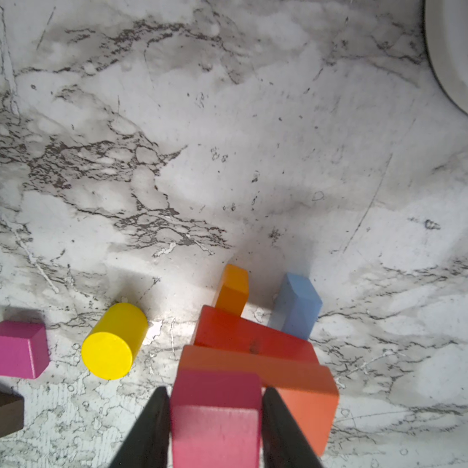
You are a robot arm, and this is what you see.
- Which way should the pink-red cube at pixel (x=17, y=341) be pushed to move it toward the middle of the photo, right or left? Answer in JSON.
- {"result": "right"}
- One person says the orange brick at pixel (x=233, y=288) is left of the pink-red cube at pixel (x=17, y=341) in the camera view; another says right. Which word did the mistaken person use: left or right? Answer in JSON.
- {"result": "left"}
